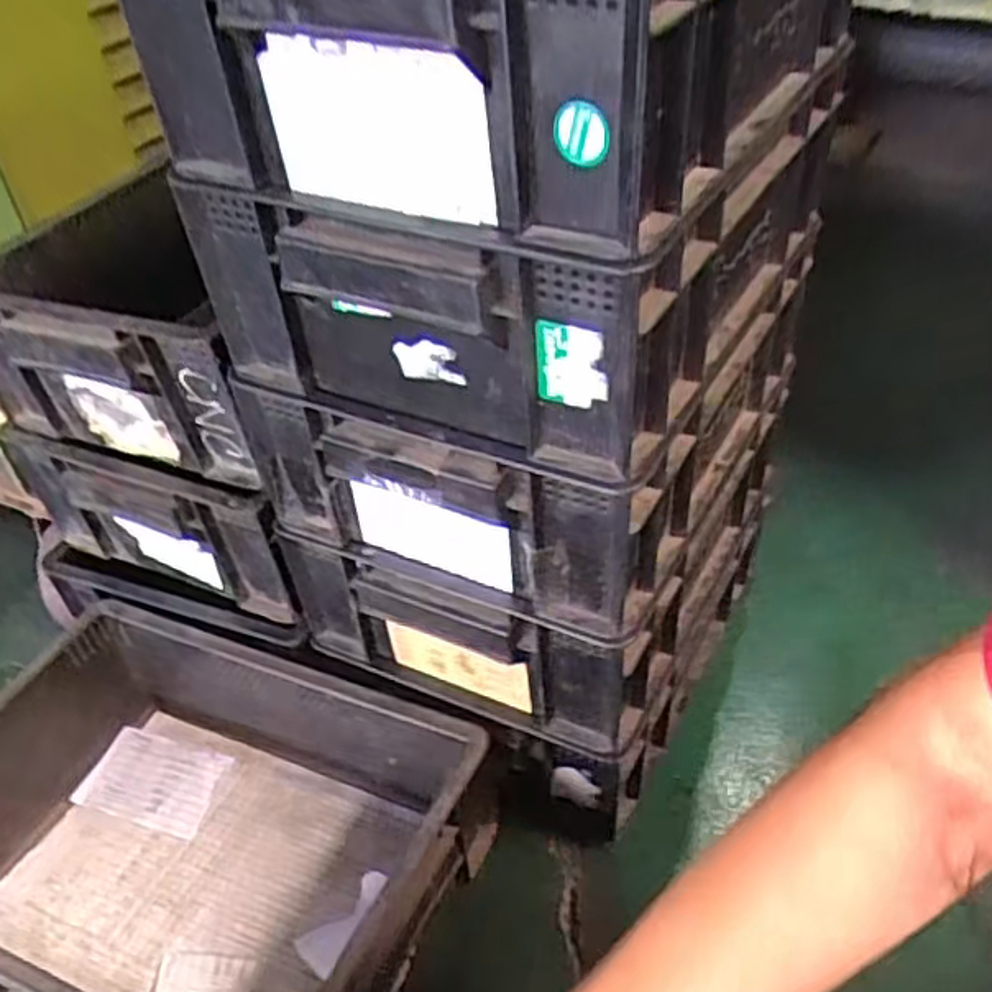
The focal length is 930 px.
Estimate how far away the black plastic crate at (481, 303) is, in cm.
60.1
